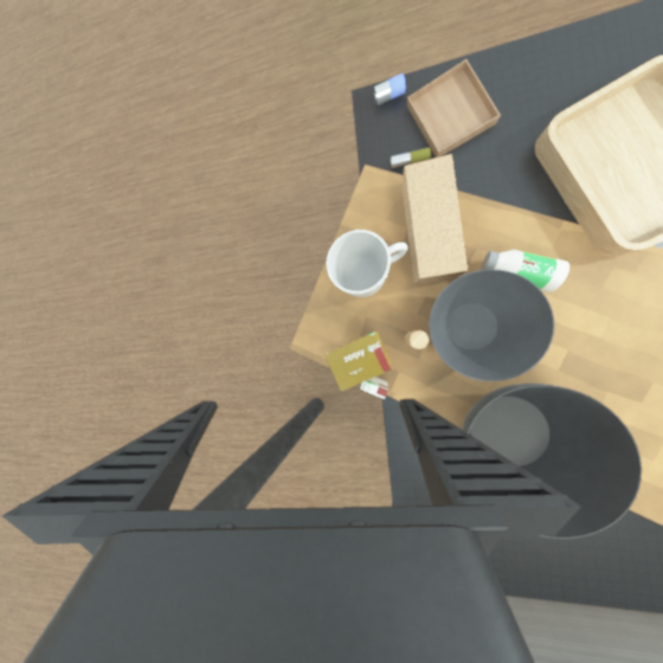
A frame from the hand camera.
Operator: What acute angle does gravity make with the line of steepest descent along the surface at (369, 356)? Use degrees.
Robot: 90°
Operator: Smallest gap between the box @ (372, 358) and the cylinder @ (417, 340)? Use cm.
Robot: 3.7 cm
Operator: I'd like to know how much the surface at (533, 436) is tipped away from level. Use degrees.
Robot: 0°
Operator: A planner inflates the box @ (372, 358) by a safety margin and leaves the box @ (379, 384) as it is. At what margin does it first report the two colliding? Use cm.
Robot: 1.1 cm
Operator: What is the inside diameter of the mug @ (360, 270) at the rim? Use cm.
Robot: 8.9 cm
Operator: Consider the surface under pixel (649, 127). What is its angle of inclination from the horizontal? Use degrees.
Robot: 0°
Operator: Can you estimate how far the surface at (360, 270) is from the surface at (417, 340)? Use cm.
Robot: 17.4 cm
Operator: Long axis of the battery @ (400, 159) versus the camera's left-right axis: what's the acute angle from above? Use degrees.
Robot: 5°
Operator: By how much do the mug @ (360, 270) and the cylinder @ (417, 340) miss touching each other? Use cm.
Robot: 8.6 cm
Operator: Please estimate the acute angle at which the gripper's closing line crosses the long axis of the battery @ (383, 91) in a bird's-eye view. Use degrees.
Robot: 15°
